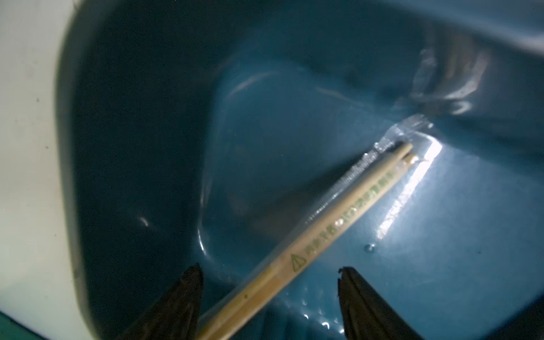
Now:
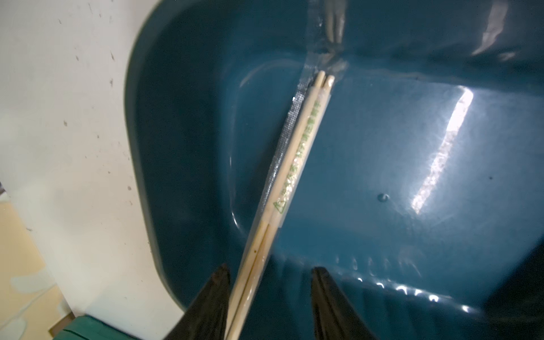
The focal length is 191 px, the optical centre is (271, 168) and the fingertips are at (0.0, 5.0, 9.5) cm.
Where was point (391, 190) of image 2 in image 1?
[379, 243]
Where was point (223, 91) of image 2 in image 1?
[216, 93]
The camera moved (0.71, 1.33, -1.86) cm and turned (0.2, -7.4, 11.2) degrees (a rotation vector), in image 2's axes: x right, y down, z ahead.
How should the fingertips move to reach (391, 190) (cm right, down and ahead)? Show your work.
Same point in image 1: (379, 243)
Lens distortion: small
Without the rotation = (379, 243) rotated by (-0.2, 7.4, -11.2) degrees = (429, 224)
Parallax in x = 429 − 391 = 38 px
Pixels from centre = 429 − 271 = 158 px
Depth = (focal length × move right − pixels from centre × move ahead) ÷ parallax = (191 × 0.71 − 158 × (-1.86)) ÷ 38 = (135.61 − (-293.88)) ÷ 38 = 429.49 ÷ 38 = 11.3 cm
Right of the camera = (x − centre x) × depth ÷ focal length = (391 − 271) × 11.3 ÷ 191 = 7.1 cm
Down from the camera = (y − centre y) × depth ÷ focal length = (190 − 168) × 11.3 ÷ 191 = 1.3 cm
From the fingertips = (right, down, depth) − fingertips = (7.1, 1.3, 11.3) − (0.0, 5.0, 9.5) = (7.1, -3.7, 1.8) cm
Between the fingers? no
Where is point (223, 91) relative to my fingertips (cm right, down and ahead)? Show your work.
Same point in image 1: (216, 93)
Lens distortion: small, but non-square pixels can throw off triangulation
Estimated depth ≈ 11.5 cm
Right of the camera ≈ -2.9 cm
Down from the camera ≈ -4.4 cm
From the fingertips = (right, down, depth) − fingertips = (-2.9, -4.4, 11.5) − (0.0, 5.0, 9.5) = (-2.9, -9.4, 2.0) cm
Between the fingers? no
